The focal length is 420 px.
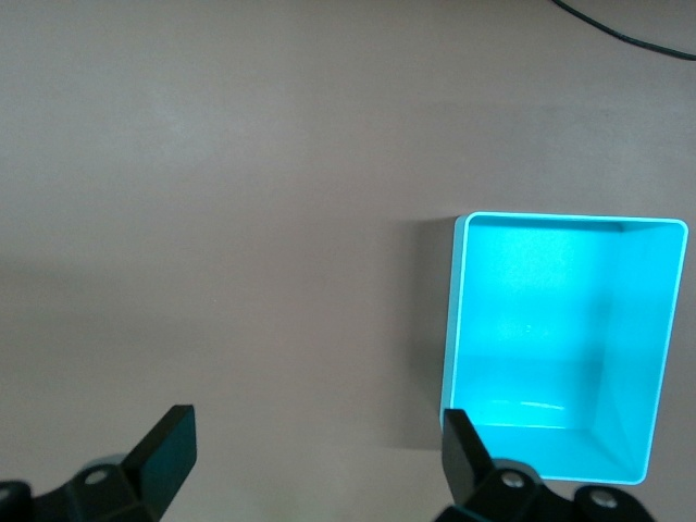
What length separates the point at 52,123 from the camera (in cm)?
54.8

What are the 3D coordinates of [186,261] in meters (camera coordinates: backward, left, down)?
(-0.575, 0.225, -0.002)

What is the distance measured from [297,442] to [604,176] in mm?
557

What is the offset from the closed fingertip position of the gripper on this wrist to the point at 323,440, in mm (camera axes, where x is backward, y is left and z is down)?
(-453, 29, 203)

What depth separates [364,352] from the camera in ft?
1.93

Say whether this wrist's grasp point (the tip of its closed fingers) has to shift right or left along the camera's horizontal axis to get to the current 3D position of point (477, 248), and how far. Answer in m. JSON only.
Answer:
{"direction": "right", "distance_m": 0.178}

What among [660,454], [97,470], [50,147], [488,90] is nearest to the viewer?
[97,470]

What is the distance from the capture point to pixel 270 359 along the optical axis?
59.7 cm

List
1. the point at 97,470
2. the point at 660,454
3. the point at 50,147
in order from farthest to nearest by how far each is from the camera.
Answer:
the point at 660,454
the point at 50,147
the point at 97,470

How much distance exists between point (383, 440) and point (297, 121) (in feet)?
1.52

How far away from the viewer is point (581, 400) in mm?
583

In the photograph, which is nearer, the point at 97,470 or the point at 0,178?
the point at 97,470

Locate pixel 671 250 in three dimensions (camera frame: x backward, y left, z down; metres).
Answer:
(-0.464, -0.357, -0.013)

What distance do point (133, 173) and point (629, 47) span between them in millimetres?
644

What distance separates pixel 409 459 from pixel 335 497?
129 millimetres

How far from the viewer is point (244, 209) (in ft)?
1.83

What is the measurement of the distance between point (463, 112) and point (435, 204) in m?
0.12

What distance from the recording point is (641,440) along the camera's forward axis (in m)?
0.50

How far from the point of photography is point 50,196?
22.28 inches

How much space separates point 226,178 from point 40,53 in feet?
0.92

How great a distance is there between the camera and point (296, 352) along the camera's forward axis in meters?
0.59

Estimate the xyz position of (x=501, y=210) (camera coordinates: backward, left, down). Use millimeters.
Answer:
(-546, -196, -68)

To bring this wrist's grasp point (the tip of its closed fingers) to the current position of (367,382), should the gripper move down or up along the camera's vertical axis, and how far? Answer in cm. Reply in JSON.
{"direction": "down", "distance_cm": 11.0}

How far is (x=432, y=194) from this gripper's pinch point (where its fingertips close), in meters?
0.43

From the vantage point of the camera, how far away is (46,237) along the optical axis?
577mm

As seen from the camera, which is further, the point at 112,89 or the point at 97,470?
the point at 112,89

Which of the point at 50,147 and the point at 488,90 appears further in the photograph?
the point at 50,147
